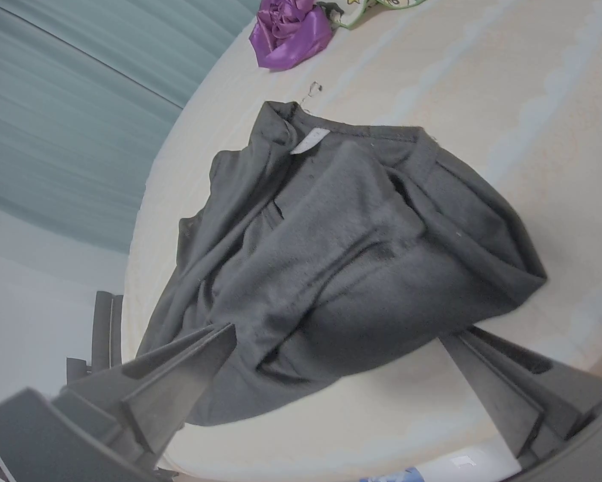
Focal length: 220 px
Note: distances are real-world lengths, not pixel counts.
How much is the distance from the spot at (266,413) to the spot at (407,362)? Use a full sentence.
From the spot at (266,413) to the spot at (407,362) it is 11.1 centimetres.
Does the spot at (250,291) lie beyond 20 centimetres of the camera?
no
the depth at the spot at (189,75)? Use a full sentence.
From the lens, the spot at (189,75) is about 114.0 centimetres away.
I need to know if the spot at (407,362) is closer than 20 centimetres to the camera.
yes
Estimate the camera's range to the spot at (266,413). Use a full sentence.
From the viewpoint of this photo, the spot at (266,413) is 13.8 centimetres away.
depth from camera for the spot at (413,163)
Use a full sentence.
The spot at (413,163) is at a depth of 10.0 centimetres.
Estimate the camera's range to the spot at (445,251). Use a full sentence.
The spot at (445,251) lies at roughly 7.9 centimetres from the camera.
